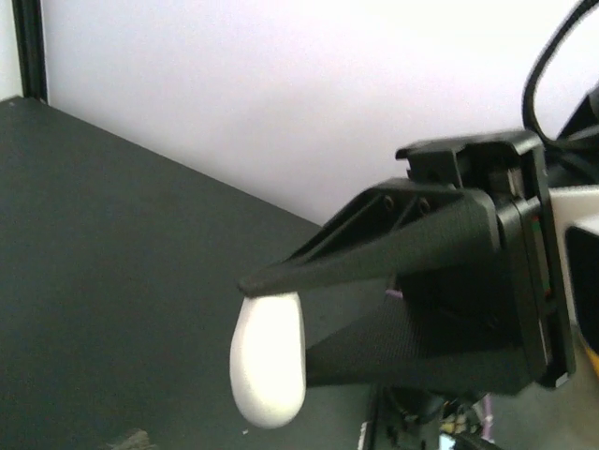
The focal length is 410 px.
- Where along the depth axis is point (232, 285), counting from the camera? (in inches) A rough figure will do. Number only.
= 21
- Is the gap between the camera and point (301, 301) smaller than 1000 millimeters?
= Yep.
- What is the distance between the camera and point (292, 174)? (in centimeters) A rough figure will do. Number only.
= 70
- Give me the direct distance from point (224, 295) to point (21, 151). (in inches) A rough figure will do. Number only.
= 15
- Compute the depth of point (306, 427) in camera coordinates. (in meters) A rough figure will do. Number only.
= 0.43
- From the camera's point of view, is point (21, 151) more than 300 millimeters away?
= Yep.
